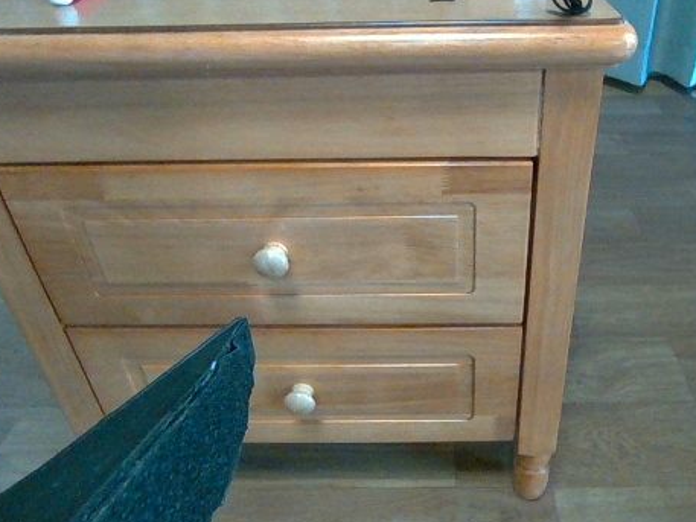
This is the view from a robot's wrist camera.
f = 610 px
Seen from the wrist camera, is moving the top drawer near (x=468, y=114) toward the pulled-out drawer near (x=296, y=242) a move to the right or to the left?
Left
Ignoring left and right, is the top drawer near (x=468, y=114) up or down from the pulled-out drawer near (x=296, y=242) in the picture?
Up
